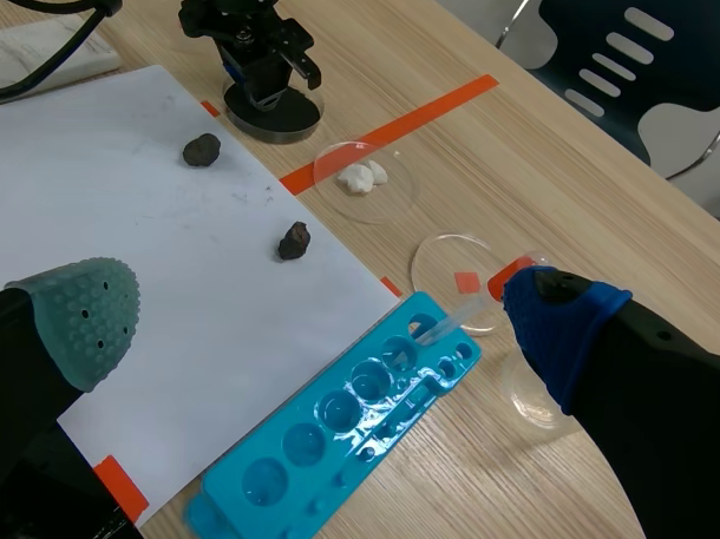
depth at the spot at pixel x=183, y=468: 25.0 cm
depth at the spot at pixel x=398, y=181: 40.5 cm
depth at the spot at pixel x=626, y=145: 94.7 cm
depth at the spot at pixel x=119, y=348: 10.1 cm
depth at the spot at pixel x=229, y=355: 28.9 cm
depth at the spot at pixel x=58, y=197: 31.2 cm
